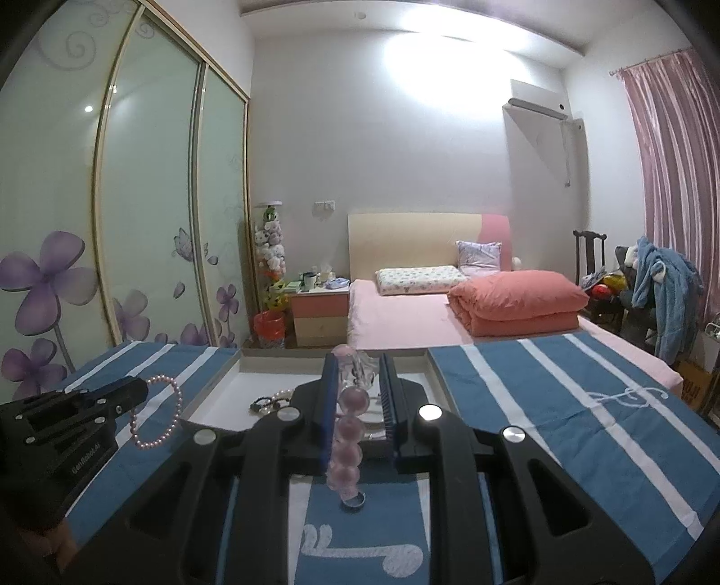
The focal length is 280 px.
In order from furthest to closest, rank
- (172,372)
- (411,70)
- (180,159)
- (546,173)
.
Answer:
(546,173)
(411,70)
(180,159)
(172,372)

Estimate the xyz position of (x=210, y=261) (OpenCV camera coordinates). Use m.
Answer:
(-0.960, -0.210, 1.609)

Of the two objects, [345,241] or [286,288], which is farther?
[345,241]

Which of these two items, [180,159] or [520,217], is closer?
[180,159]

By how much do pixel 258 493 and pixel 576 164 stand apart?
3.512 meters

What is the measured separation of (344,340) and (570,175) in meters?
2.912

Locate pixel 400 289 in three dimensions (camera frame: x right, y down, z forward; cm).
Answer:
(28.9, -3.1, 189.7)

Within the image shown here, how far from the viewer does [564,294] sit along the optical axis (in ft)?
3.583

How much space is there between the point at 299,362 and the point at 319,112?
2.359 m

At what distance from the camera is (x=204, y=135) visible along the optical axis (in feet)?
4.582

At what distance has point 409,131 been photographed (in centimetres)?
209.4

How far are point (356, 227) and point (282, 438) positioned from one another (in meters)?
2.241

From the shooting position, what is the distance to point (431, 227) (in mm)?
2218

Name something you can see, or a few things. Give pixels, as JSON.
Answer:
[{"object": "pink bead bracelet", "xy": [349, 432]}]

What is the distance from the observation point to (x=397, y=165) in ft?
7.121

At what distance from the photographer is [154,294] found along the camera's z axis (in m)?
1.080

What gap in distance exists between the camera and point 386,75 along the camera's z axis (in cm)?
195.0

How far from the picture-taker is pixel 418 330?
1.340 metres
